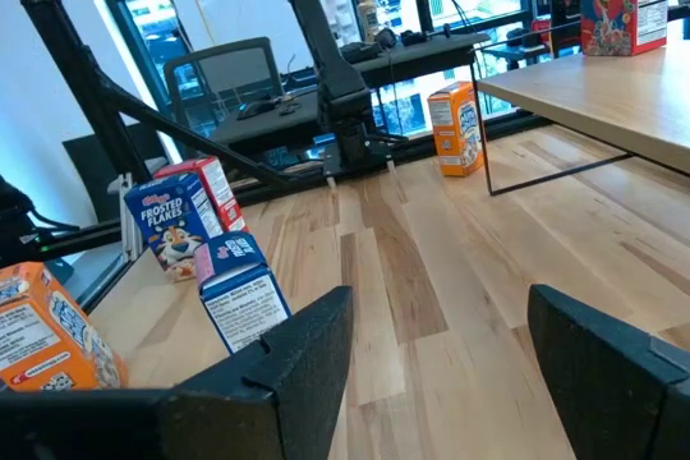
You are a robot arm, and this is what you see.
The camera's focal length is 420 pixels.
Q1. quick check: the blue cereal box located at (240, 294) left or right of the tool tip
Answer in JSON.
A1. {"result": "left"}

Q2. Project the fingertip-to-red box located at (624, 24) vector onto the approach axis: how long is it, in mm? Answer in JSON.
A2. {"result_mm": 344}

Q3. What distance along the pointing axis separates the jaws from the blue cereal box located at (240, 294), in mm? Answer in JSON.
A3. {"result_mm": 110}

